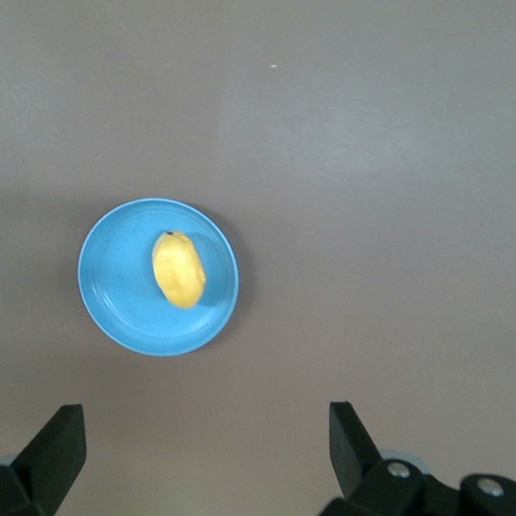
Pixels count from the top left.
Quick one, camera's view: which side of the oval yellow potato is farther from the gripper, right or left?
(A) left
(B) right
(A) left
In a sideways sweep starting at the far right edge of the camera view, does the gripper line up with the oval yellow potato before or after its current spot?
(A) after
(B) before
(A) after
